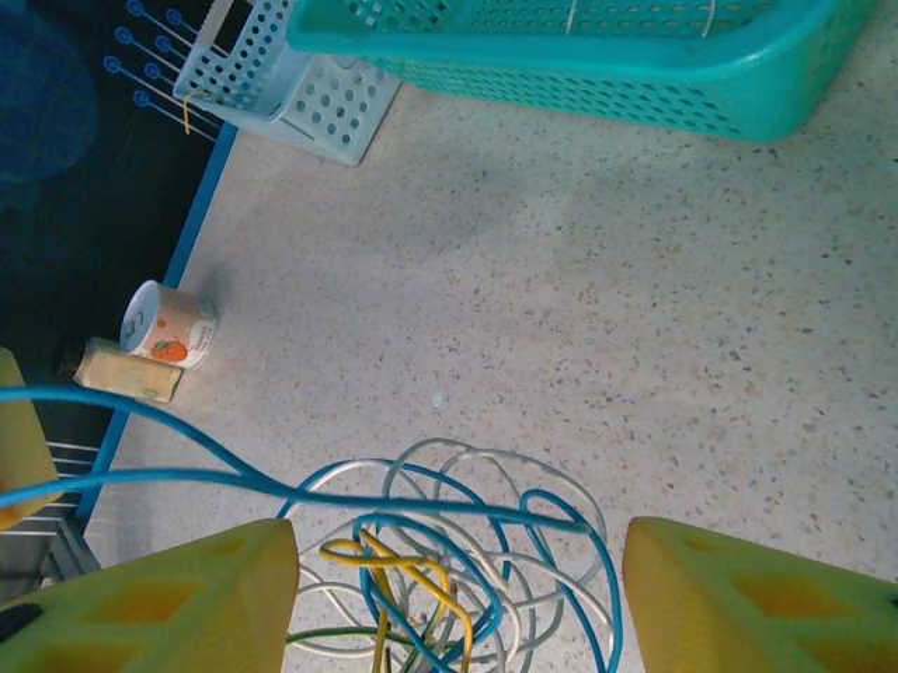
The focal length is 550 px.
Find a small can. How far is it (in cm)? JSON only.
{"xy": [170, 325], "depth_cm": 51.2}
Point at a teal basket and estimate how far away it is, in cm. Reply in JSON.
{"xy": [744, 70], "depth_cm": 15.7}
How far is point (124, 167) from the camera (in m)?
0.66
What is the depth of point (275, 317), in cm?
48.2
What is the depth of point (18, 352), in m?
0.62
